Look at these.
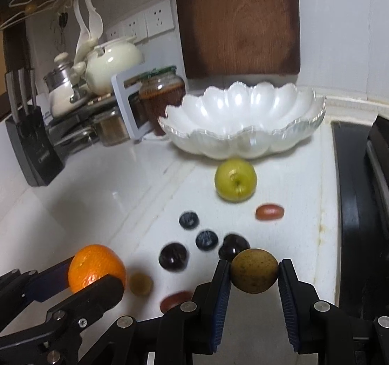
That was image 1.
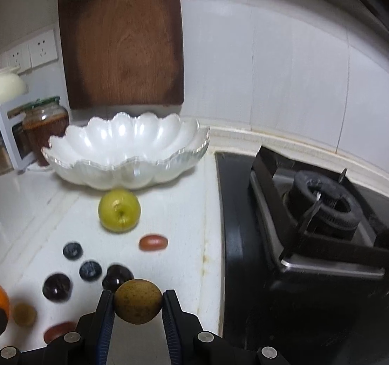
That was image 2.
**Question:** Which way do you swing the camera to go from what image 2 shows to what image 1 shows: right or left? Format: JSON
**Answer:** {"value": "left"}

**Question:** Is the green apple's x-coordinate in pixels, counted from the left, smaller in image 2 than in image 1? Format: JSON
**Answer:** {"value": "yes"}

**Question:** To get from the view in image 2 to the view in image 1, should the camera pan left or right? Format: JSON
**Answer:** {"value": "left"}

